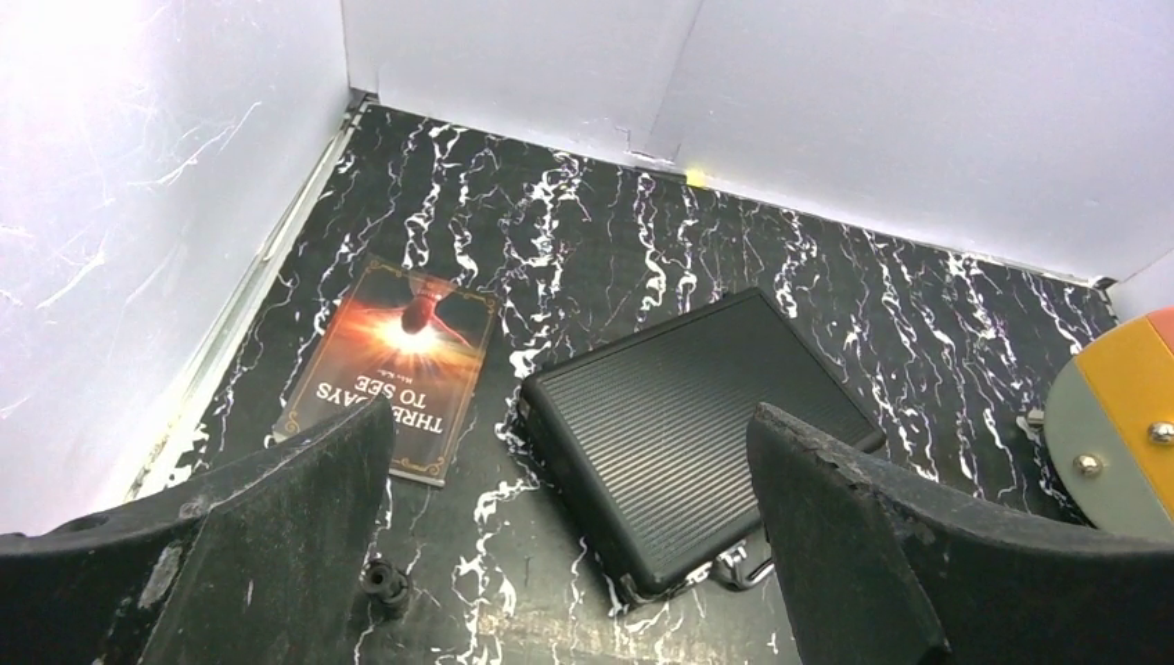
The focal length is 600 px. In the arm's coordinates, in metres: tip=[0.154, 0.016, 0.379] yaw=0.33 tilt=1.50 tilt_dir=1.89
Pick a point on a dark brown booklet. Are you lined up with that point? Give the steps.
Dark brown booklet: at (402, 347)
Spot straight below the gripper: (458, 644)
Gap right in the image ~ -0.082 m
Gap up in the image ~ 0.248 m
Image right, in the arm's axes = (cos(yaw), sin(yaw)) = (cos(0.33), sin(0.33)) = (0.946, 0.324)
Image up, in the arm's axes = (-sin(yaw), cos(yaw)) = (-0.324, 0.946)
Move = gap right * image right + gap up * image up = -0.082 * (0.946, 0.324) + 0.248 * (-0.324, 0.946) = (-0.158, 0.208) m
Target = tip + move = (0.154, 0.016) + (-0.158, 0.208) = (-0.004, 0.224) m
Length of the move = sqrt((-0.158)**2 + 0.208**2) = 0.261 m
Lined up (within 0.02 m)? 0.261 >= 0.02, so no
